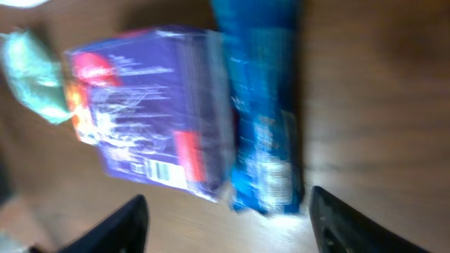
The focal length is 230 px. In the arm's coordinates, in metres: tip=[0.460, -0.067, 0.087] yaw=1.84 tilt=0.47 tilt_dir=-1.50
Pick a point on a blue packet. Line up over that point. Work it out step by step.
Blue packet: pixel (264, 105)
Going straight down, the gripper lands at: (264, 152)
Gap right in the picture ≈ -0.002 m
Gap up in the picture ≈ 0.031 m
Picture right, in the arm's axes = (cos(yaw), sin(yaw)) = (cos(1.84), sin(1.84)) = (-0.266, 0.964)
Picture up, in the arm's axes = (-sin(yaw), cos(yaw)) = (-0.964, -0.266)
Move = gap right × picture right + gap up × picture up = -0.002 × (-0.266, 0.964) + 0.031 × (-0.964, -0.266) = (-0.029, -0.010) m
Target = tip + move = (0.460, -0.067) + (-0.029, -0.010) = (0.431, -0.077) m
Length of the move = √((-0.029)² + (-0.010)²) = 0.031 m
Lined up before the move (within 0.02 m)? 0.031 ≥ 0.02, so no
